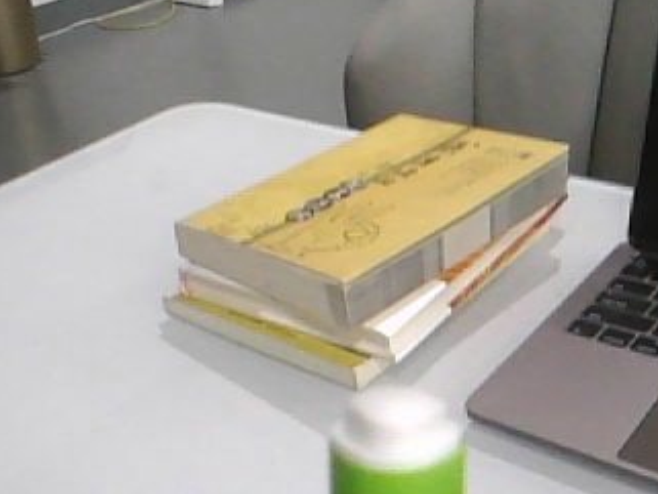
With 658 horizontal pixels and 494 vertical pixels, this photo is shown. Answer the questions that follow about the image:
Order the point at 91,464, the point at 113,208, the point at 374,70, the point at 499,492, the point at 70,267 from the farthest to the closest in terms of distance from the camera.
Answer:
the point at 374,70 > the point at 113,208 > the point at 70,267 > the point at 91,464 > the point at 499,492

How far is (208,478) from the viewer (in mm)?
497

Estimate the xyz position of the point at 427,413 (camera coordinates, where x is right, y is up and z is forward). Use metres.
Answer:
(0.010, -0.017, 0.103)

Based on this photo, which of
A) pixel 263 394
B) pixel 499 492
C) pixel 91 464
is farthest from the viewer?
pixel 263 394

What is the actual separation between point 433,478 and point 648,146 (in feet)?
1.851

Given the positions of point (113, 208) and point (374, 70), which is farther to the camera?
point (374, 70)

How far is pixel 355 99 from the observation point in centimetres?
105.2

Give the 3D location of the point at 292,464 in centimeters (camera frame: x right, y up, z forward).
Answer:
(-1.9, -10.9, 50.0)

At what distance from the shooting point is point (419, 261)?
0.556 meters

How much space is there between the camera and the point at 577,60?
1.041m

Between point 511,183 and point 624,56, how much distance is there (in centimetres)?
48.3

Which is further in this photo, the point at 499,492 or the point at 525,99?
the point at 525,99

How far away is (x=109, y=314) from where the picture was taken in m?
0.646

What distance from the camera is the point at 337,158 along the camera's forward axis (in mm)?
672

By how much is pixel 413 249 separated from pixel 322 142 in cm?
33.6

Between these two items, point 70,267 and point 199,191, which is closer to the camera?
point 70,267

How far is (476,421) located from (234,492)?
0.423 feet

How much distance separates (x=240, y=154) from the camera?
861 mm

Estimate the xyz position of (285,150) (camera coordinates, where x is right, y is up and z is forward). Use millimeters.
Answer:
(-36, 81, 862)

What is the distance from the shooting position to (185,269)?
0.618 m

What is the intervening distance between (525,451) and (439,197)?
6.71 inches

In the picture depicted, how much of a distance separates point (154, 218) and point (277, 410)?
0.272 meters

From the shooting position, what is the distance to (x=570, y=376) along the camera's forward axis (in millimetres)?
528
